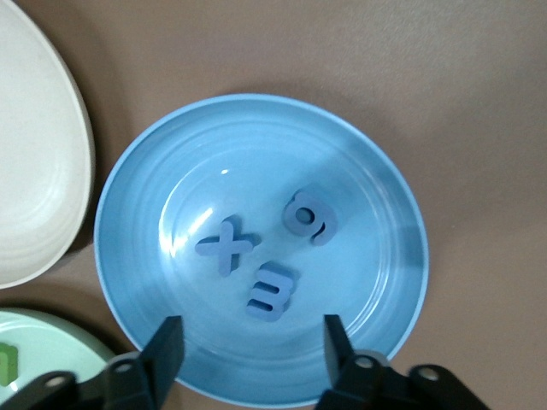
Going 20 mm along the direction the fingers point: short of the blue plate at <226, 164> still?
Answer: Yes.
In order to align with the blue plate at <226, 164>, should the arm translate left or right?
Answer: left
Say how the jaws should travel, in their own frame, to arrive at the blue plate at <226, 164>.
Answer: Left by 18 mm; up by 80 mm; forward by 47 mm.
